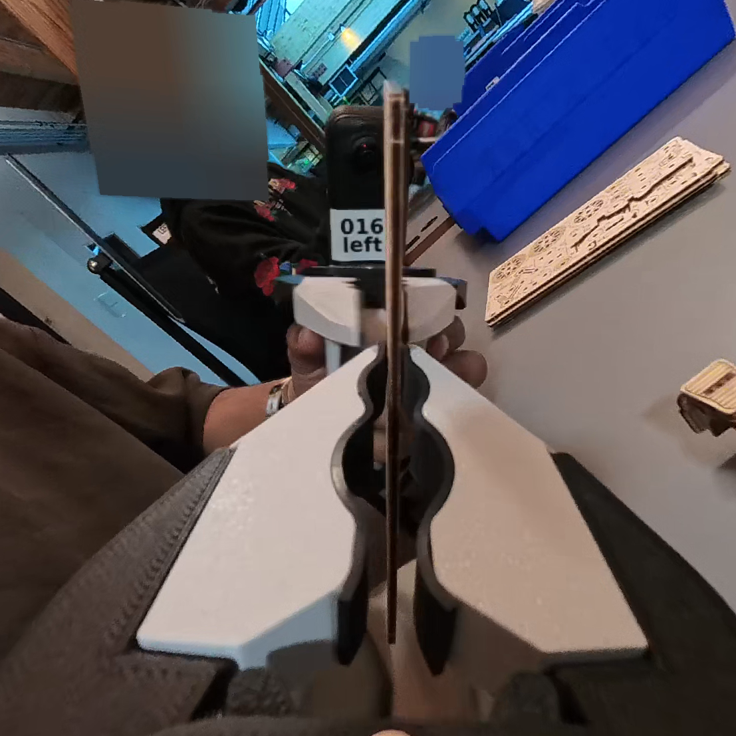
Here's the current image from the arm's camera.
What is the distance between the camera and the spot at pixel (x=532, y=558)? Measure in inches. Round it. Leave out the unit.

3

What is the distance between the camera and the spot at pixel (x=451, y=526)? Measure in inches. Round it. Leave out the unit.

3

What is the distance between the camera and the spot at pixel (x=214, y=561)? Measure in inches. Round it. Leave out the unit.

3

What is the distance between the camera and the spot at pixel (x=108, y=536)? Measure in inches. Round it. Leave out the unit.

12

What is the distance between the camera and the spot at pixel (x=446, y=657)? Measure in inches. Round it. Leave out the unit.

3

